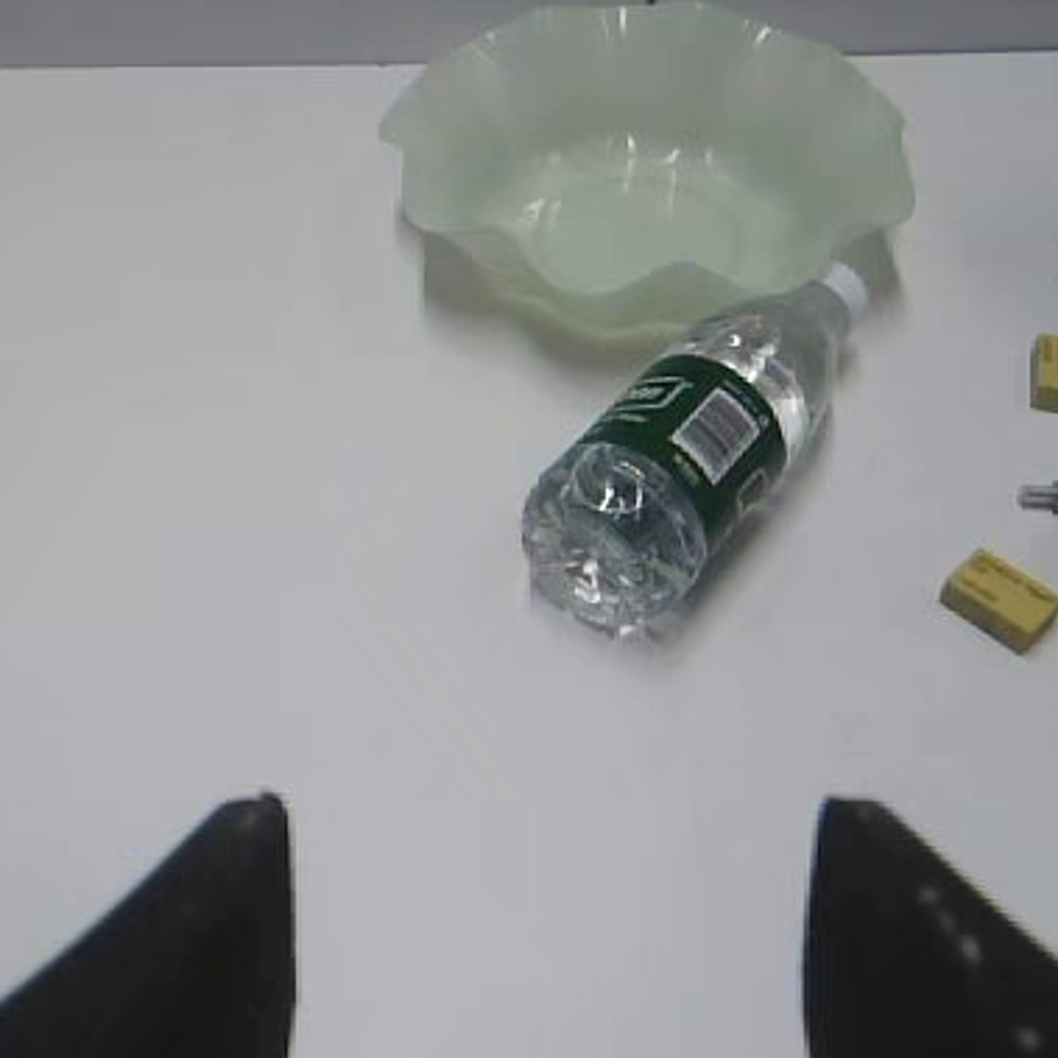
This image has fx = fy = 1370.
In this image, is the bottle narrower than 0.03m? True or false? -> false
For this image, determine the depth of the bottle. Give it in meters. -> Close to 0.42m.
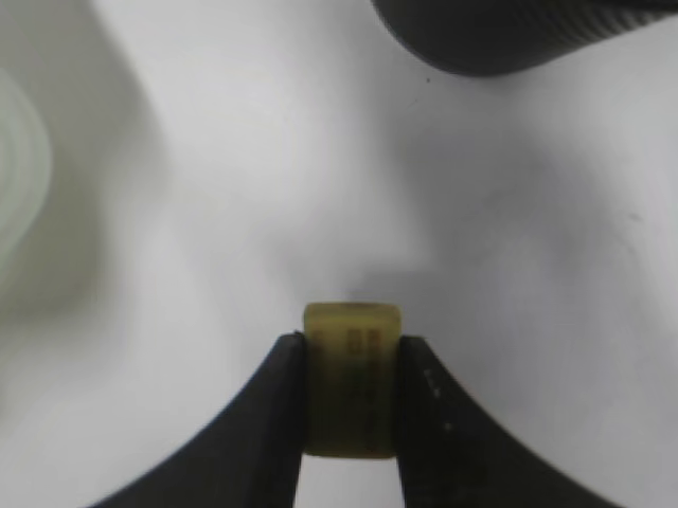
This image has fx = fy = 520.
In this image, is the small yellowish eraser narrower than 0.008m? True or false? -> false
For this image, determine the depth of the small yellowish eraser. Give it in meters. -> Close to 0.11m.
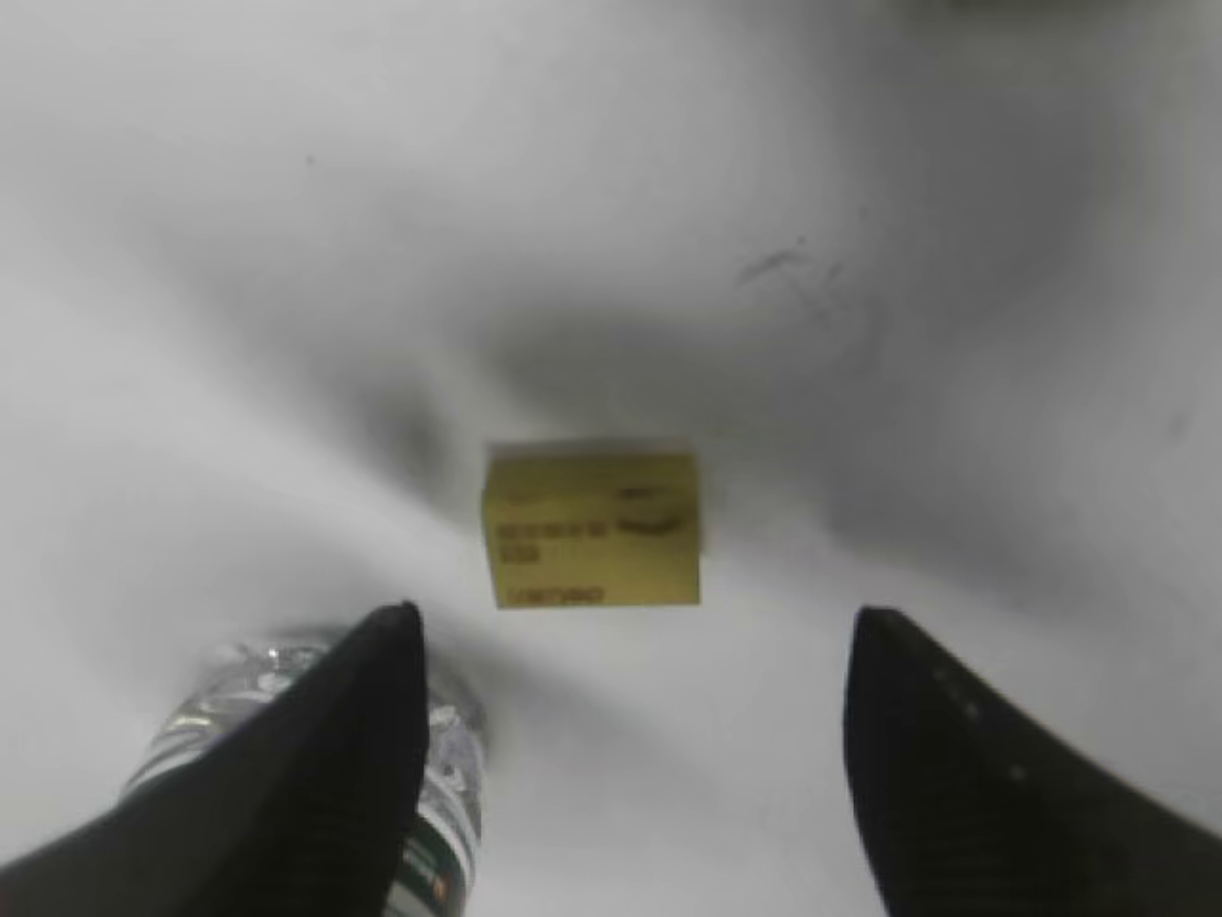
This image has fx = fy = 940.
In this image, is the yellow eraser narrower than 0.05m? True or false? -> true
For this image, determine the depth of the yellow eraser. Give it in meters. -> Close to 0.14m.
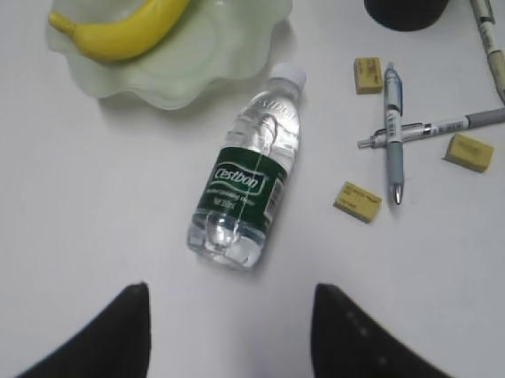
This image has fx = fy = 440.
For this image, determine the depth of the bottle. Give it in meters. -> Close to 0.32m.
